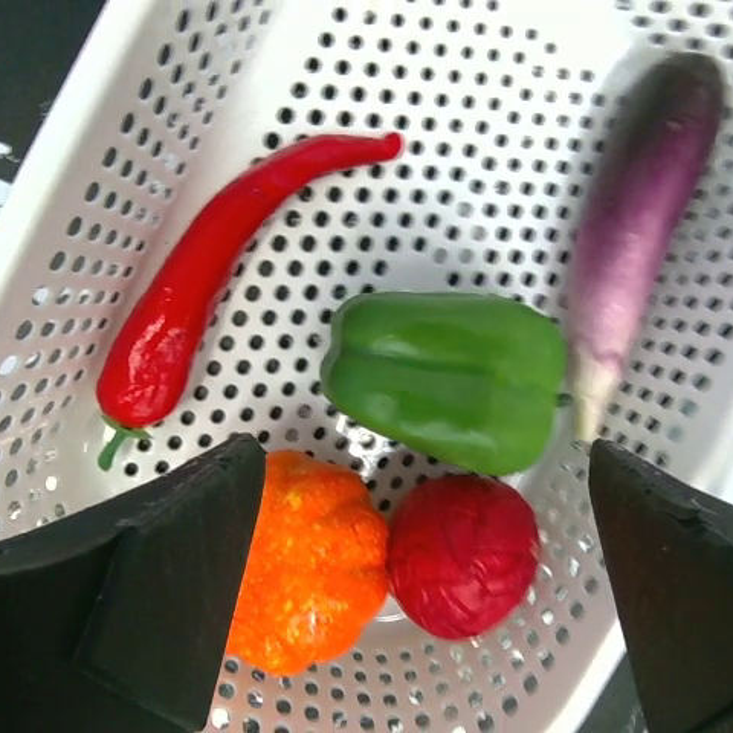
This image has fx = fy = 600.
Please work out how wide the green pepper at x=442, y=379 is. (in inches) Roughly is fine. Approx. 2 inches
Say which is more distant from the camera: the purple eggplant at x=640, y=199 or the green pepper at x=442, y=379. The purple eggplant
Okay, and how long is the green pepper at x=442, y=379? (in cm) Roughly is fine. Approx. 9 centimetres
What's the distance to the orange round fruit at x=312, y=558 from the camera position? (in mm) Approx. 207 millimetres
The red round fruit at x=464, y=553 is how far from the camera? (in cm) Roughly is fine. Approx. 22 centimetres
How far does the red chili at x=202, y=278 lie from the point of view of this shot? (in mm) Approx. 221 millimetres
